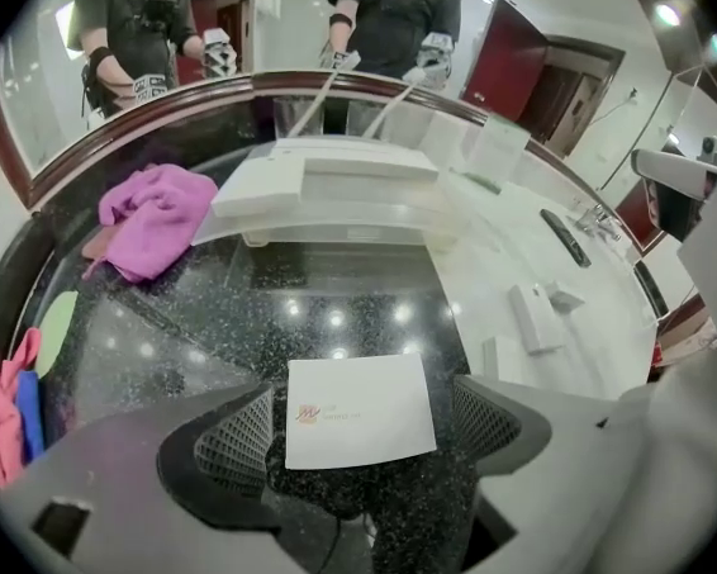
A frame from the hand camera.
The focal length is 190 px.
Query: Which is farther away in this picture, the white rectangular tray at (331, 175) or the spot at (281, 401)?
Result: the white rectangular tray at (331, 175)
Query: Which is farther away in this picture, the spot at (506, 233) or the spot at (234, 314)?
Result: the spot at (506, 233)
Query: Which is farther away in this picture, the spot at (294, 204) or the spot at (299, 127)?
Result: the spot at (299, 127)
